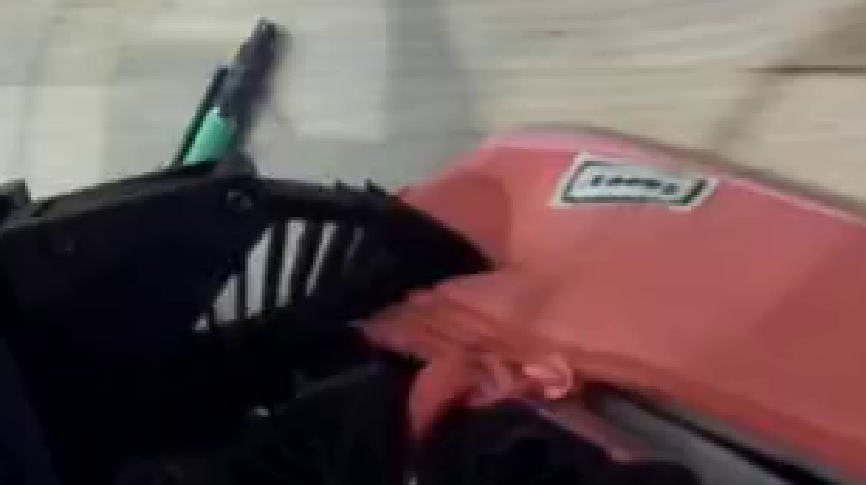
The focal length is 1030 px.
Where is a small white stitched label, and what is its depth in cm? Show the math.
Location: (602, 181)
Opposite edges: (563, 179), (715, 186)
Size in the image = sqrt((715 - 563)**2 + (186 - 179)**2) = 152 px
True size ~ 3.7 cm
Depth = focal length * true size / size in the image = 1030 * 3.7 / 152 = 25.1 cm
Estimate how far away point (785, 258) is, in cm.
22.1
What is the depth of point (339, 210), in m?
0.216
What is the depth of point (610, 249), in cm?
23.2
